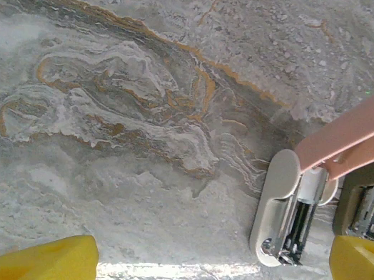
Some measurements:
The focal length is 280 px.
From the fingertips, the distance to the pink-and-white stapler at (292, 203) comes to 6 centimetres.
